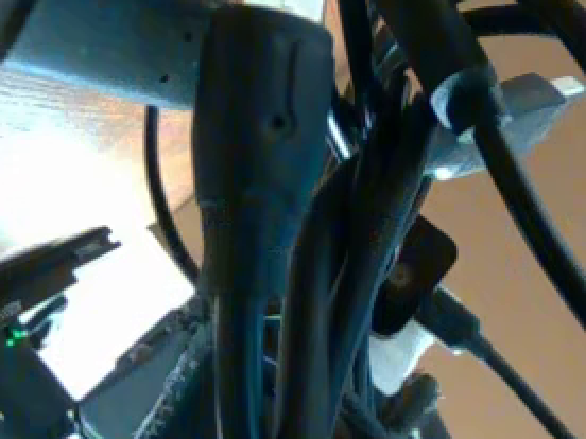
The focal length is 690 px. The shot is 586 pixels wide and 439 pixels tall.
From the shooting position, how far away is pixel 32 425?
0.37m

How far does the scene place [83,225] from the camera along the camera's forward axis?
1.569 feet

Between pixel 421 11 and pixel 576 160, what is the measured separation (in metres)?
0.81

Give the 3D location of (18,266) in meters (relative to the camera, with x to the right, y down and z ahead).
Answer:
(-0.168, 0.028, 0.425)

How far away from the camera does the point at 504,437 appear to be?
0.91 metres

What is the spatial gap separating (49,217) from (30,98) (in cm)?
17.3

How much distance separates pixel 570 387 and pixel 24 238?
0.75 m

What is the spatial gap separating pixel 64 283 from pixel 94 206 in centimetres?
5.3

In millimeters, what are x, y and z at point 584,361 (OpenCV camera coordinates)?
(373, 181, 881)

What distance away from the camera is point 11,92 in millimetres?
192

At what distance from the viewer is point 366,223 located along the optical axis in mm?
101

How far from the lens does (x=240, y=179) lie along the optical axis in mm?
90

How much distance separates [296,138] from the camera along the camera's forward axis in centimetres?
9.3

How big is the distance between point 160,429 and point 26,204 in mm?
158

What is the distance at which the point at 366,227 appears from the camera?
3.97 inches

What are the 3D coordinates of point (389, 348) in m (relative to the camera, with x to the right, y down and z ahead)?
(0.034, 0.046, 0.247)

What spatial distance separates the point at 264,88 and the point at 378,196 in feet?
0.08

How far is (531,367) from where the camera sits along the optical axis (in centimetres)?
89.0
